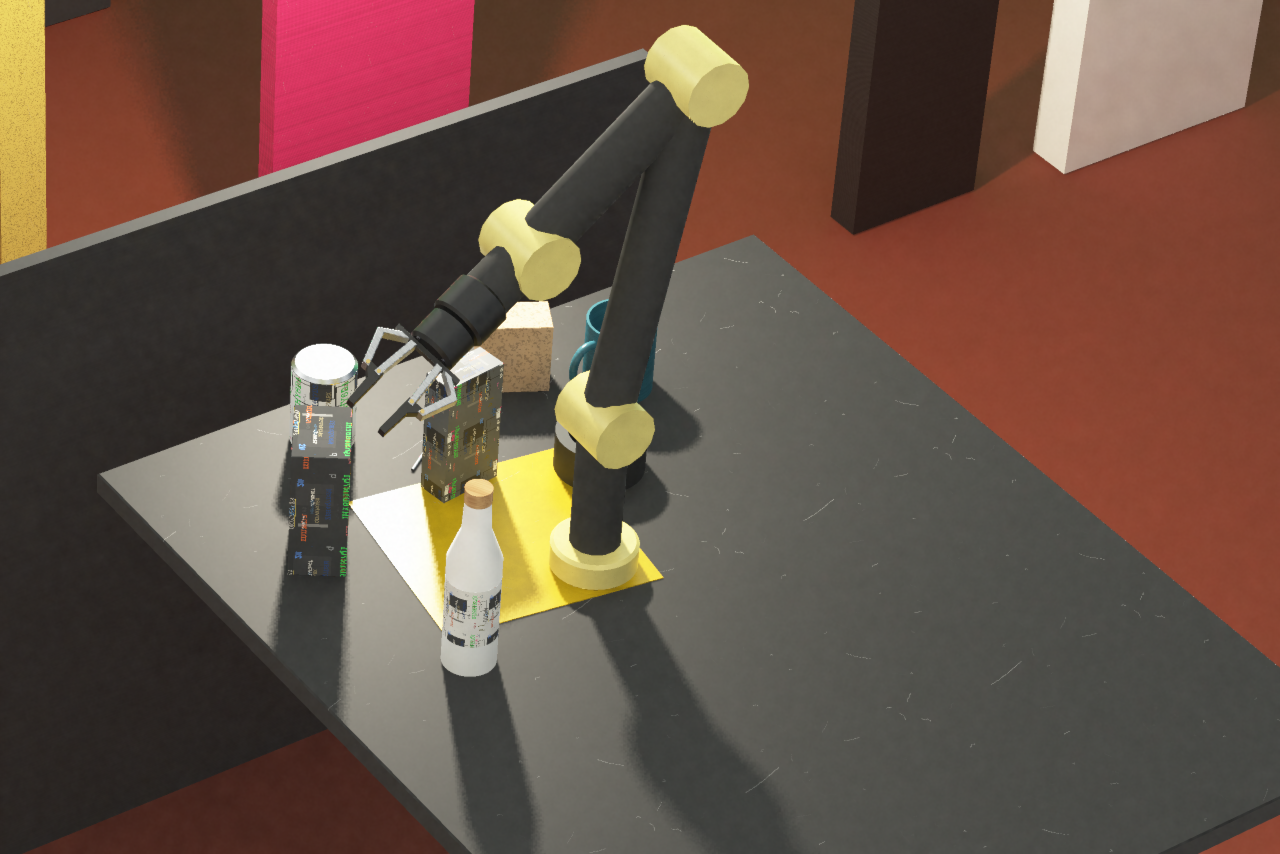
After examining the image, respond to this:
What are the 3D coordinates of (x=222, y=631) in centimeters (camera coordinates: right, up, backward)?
(-51.9, -25.4, -588.4)

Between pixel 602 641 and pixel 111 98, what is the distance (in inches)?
94.56

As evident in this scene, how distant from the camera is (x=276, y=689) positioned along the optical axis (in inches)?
236.42

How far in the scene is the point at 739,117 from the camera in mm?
7316

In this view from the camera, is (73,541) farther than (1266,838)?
No

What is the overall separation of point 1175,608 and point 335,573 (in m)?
0.920

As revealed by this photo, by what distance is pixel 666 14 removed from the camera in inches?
296.80

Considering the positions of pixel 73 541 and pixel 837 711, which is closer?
pixel 837 711

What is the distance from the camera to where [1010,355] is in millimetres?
6865

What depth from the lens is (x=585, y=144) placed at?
5.808 meters

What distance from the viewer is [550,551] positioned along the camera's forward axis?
5.160 metres

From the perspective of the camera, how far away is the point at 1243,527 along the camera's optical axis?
6578 mm

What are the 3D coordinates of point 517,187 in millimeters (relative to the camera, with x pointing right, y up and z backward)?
(-149, 292, -5776)

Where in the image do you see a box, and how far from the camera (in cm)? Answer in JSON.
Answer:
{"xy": [524, 347], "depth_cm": 539.0}

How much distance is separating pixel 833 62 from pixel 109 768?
6.866 feet

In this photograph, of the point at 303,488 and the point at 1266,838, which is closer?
the point at 303,488

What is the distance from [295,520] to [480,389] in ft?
0.863

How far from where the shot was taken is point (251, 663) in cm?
595.0
